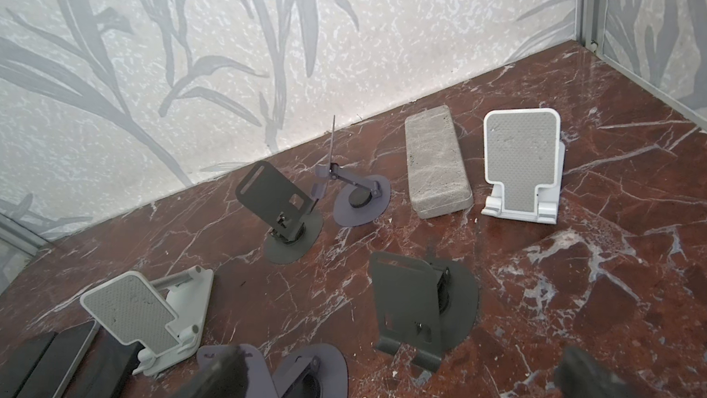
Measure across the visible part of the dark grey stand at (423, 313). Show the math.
True span ≈ 8.8 cm
Opposite edges: (376, 308), (475, 320)
Span in the image = √((475 − 376)² + (320 − 308)²) = 100 px
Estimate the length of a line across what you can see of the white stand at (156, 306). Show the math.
True span ≈ 10.2 cm
Opposite edges: (139, 272), (183, 359)
Span in the image = √((183 − 139)² + (359 − 272)²) = 97 px
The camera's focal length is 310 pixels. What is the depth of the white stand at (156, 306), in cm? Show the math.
Distance = focal length × true span ÷ span in the image = 310 × 10.2 ÷ 97 = 32.6 cm
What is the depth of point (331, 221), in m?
0.413
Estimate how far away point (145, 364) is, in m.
0.335
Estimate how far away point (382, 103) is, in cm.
59.2
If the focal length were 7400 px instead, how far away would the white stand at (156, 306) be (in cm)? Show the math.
Distance = focal length × true span ÷ span in the image = 7400 × 10.2 ÷ 97 = 778.1 cm
